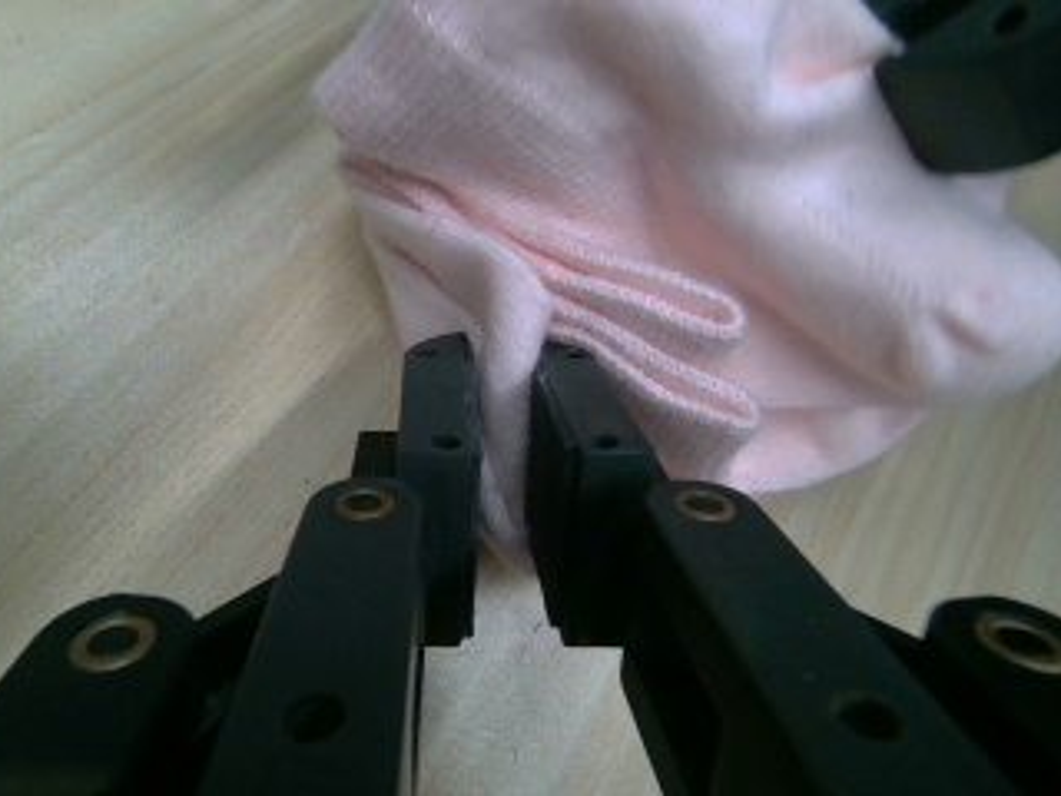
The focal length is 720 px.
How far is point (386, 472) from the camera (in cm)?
7.4
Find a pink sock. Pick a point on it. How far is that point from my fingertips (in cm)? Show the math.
Where the fingertips would meet: pixel (508, 411), depth ≈ 11.2 cm
Pink sock: pixel (648, 194), depth ≈ 8.7 cm
Ahead = object depth - fingertip depth = 8.7 - 11.2 = -2.5 cm
Right of the fingertips ≈ 1.5 cm
Down from the fingertips ≈ -2.7 cm
Distance = sqrt(ahead^2 + right^2 + down^2) = sqrt((-2.5)^2 + 1.5^2 + (-2.7)^2) = 4.0 cm
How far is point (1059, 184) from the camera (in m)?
0.201
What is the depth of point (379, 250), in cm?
9.7
